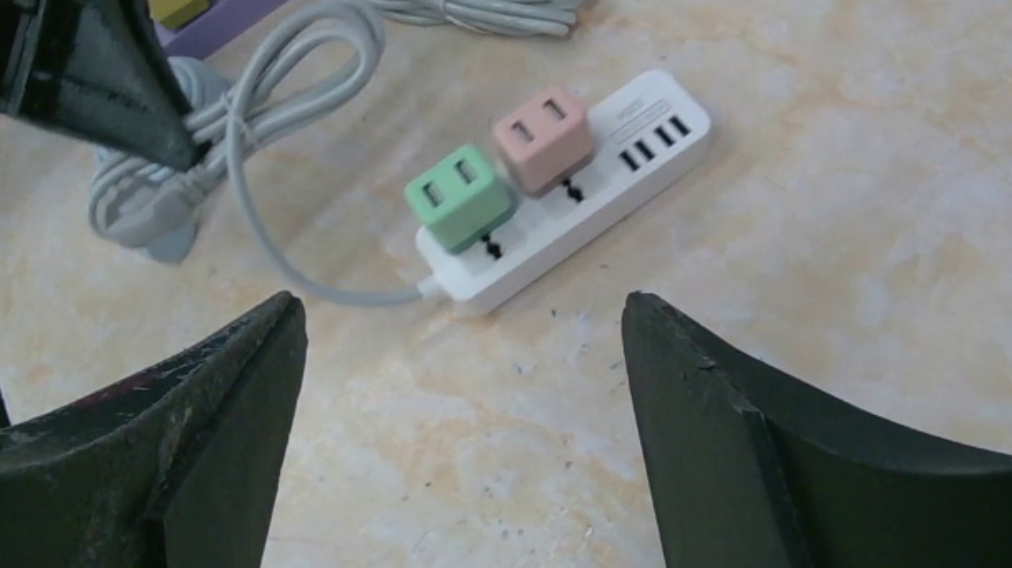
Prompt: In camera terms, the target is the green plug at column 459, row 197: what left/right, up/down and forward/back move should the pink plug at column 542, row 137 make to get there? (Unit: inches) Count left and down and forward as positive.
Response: [+1.5, +1.1, -0.5]

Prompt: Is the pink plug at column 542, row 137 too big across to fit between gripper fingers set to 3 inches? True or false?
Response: false

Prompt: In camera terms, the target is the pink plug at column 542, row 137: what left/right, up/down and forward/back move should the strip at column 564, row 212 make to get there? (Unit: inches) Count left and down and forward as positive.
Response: [+0.5, -1.4, -1.2]

